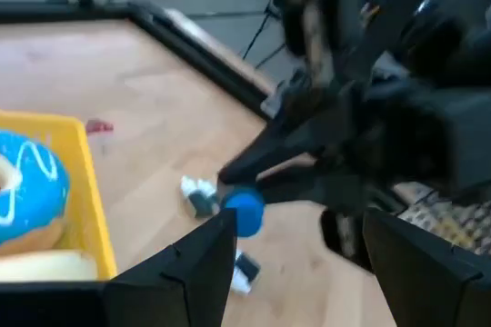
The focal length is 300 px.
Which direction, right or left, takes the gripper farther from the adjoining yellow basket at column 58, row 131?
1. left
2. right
2

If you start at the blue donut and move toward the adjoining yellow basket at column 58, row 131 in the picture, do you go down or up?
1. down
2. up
2

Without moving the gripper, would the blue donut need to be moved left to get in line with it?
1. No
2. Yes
1

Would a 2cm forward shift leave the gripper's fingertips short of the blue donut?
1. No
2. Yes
2

